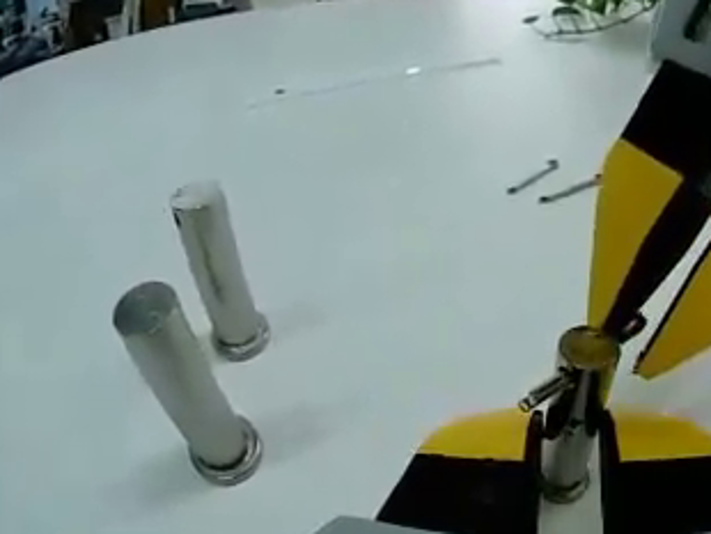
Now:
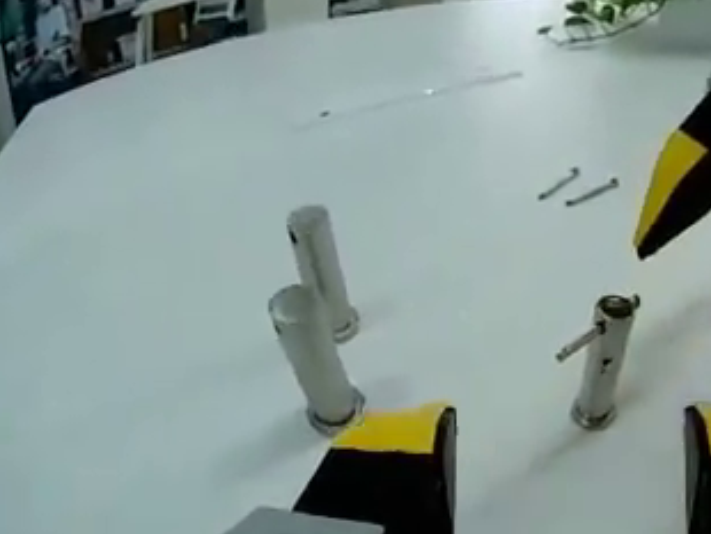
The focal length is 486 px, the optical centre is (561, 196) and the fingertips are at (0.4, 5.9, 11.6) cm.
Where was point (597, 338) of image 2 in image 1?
[565, 388]
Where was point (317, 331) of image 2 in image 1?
[179, 349]
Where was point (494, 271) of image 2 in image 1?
[442, 278]
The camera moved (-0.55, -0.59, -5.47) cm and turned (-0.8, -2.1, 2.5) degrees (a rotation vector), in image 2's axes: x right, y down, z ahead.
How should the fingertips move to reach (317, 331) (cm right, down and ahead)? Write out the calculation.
In image 1: (179, 349)
Lens distortion: too large to triangulate
Estimated depth ≈ 14.4 cm
Right of the camera ≈ -8.2 cm
Down from the camera ≈ 4.6 cm
From the fingertips = (right, down, depth) - fingertips = (-8.2, 4.6, 14.4) - (0.4, 5.9, 11.6) = (-8.6, -1.3, 2.8) cm
If I closed now, would that point be between the fingertips? no
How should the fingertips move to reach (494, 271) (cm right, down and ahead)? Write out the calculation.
In image 1: (442, 278)
Lens distortion: small
Corrected for the turn = (442, 278) rotated by (0.8, 2.1, -2.5) degrees = (464, 275)
Shift in x = 464 - 494 = -30 px
Pixels from centre = 464 - 561 = -97 px
Depth = (focal length · move right - pixels from centre · move ahead) / shift = (486 · (-0.55) - (-97) · (-5.47)) / (-30) = (-267.3 - 530.59) / (-30) = -797.89 / (-30) = 26.6 cm
Right of the camera = (x - centre x) · depth / focal length = (494 - 561) · 26.6 / 486 = -3.7 cm
Down from the camera = (y - centre y) · depth / focal length = (271 - 196) · 26.6 / 486 = 4.1 cm
From the fingertips = (right, down, depth) - fingertips = (-3.7, 4.1, 26.6) - (0.4, 5.9, 11.6) = (-4.1, -1.8, 15.0) cm
If I closed now, would that point be between the fingertips? no
